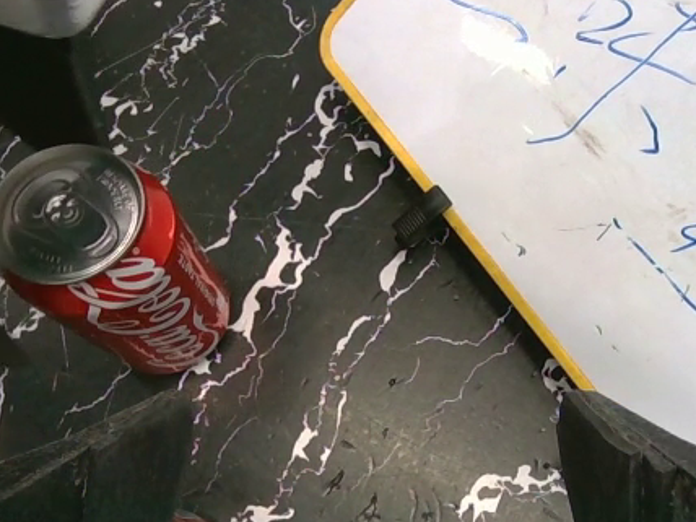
* **farther from viewpoint the whiteboard vs the red cola can at (x=93, y=243):** The whiteboard.
* **the red cola can at (x=93, y=243) grip opening:** 6.1 cm.
* **max dimension of the red cola can at (x=93, y=243):** 11.8 cm.
* **the red cola can at (x=93, y=243) / the whiteboard at (x=672, y=129) distance:** 23.8 cm.
